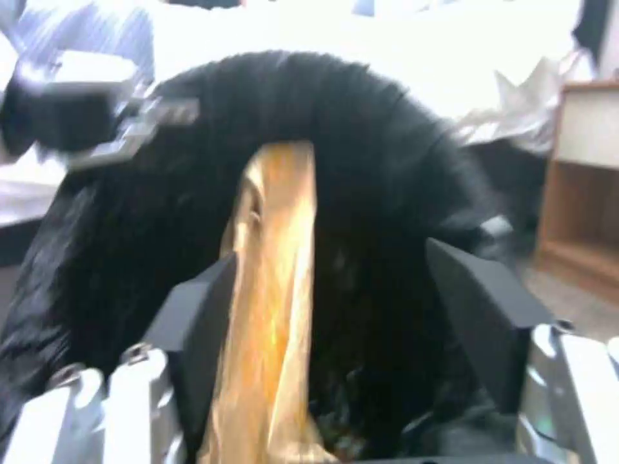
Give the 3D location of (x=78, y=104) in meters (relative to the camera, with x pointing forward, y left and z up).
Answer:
(0.177, 0.130, 0.053)

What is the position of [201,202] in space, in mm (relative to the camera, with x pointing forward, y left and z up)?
(253, 86, 16)

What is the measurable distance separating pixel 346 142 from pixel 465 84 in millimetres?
735

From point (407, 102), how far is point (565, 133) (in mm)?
987

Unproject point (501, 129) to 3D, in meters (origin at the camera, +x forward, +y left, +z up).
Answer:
(0.886, -0.540, 0.209)

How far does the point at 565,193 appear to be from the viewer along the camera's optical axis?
3.254 ft

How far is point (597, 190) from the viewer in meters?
1.025

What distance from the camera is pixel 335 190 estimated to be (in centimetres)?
25.6

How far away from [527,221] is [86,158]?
4.837 feet

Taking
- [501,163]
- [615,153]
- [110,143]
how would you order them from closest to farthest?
1. [110,143]
2. [615,153]
3. [501,163]

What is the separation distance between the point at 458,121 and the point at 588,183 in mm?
531

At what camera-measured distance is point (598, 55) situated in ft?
3.574

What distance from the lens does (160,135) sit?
22.2 centimetres

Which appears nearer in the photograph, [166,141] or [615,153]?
[166,141]

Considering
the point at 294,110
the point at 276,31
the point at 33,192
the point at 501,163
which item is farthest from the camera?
the point at 501,163

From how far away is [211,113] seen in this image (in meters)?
0.236

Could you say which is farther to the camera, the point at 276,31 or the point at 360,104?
the point at 276,31

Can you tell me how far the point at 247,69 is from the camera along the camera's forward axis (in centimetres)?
22.9

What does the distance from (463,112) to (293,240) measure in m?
0.768

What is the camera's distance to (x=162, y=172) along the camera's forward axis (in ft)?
0.754

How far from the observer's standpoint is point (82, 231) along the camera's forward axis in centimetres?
18.7

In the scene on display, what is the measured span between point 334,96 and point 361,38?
23.07 inches

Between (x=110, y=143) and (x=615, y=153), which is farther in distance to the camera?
(x=615, y=153)
